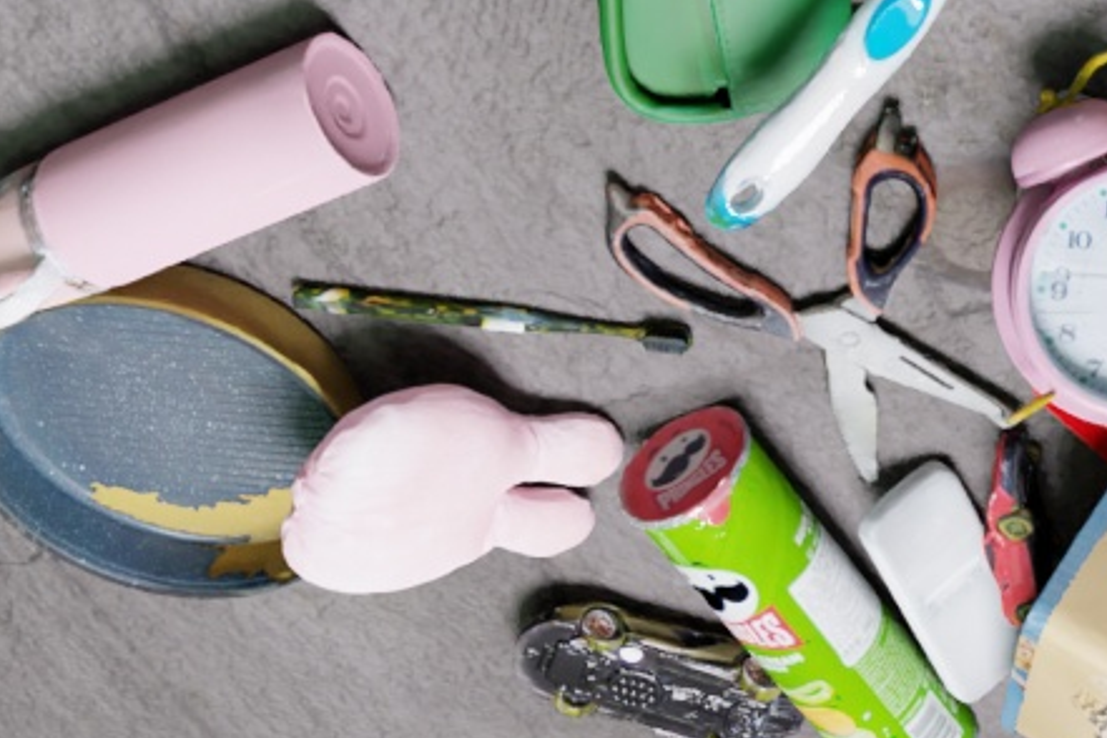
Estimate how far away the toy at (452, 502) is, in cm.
108.4
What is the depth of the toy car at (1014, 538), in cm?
109.5
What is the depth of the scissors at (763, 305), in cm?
103.6
